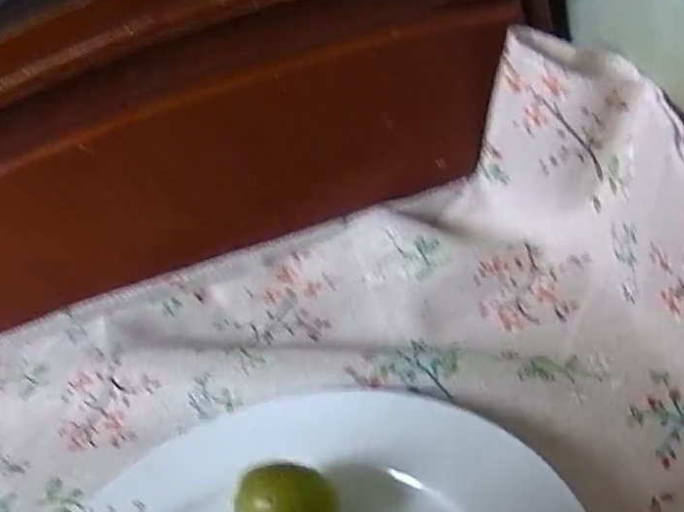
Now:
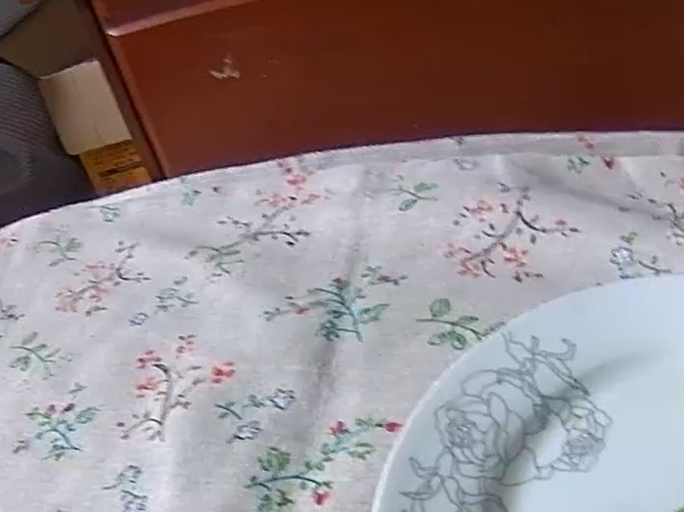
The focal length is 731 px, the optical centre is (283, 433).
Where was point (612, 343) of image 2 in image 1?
[180, 494]
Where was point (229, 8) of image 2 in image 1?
out of view
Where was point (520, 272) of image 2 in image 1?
[117, 436]
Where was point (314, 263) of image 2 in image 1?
out of view
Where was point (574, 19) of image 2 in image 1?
[131, 180]
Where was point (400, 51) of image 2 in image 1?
out of view
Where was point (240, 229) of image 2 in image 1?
out of view
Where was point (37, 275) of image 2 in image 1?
out of view
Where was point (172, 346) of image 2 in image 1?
out of view
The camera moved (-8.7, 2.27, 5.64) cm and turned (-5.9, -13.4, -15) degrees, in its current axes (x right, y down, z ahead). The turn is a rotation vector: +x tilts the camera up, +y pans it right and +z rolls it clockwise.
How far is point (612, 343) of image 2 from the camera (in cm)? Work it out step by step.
Match in image 1: (180, 494)
Lens distortion: too large to triangulate
Depth by eye ≈ 22.7 cm
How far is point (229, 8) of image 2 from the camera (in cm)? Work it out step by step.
Match in image 1: out of view, so can't triangulate
Depth by eye ≈ 30.7 cm
